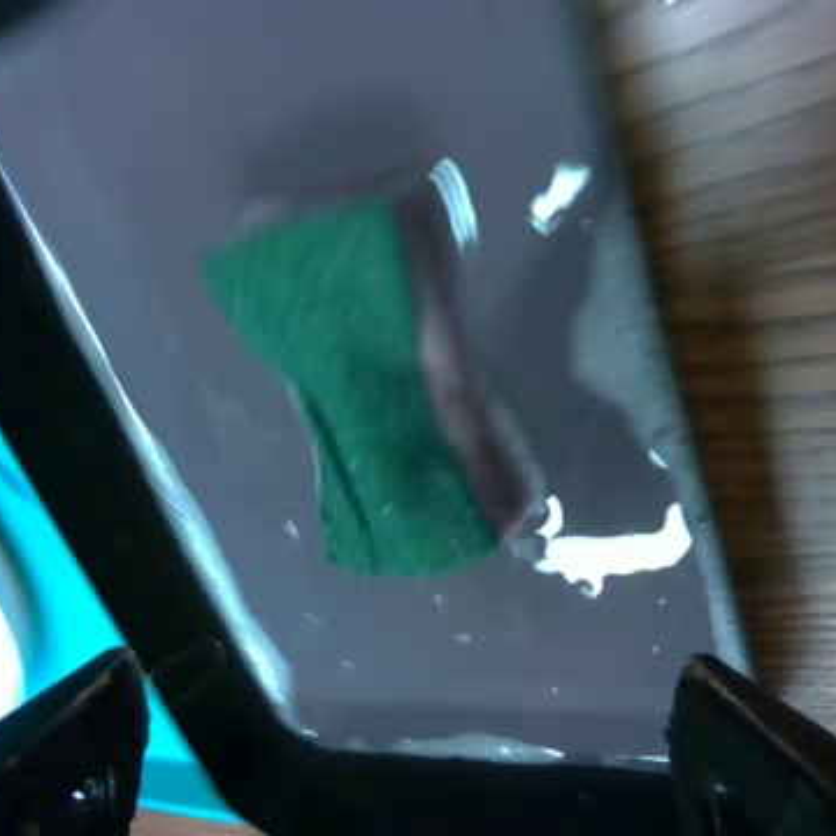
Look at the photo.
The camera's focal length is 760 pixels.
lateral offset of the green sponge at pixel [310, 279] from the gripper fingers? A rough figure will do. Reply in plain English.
Roughly 1 inch to the left for the green sponge.
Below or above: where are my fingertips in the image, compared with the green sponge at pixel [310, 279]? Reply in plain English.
In the image, the fingertips are below the green sponge at pixel [310, 279].
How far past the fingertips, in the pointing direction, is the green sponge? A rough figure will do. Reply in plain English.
That'd be 4 inches.
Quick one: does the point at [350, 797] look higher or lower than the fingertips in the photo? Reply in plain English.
In the photo, the point at [350, 797] appears lower than the fingertips.
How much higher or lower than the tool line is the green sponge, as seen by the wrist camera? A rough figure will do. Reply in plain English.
Around 1 inch up, I think.
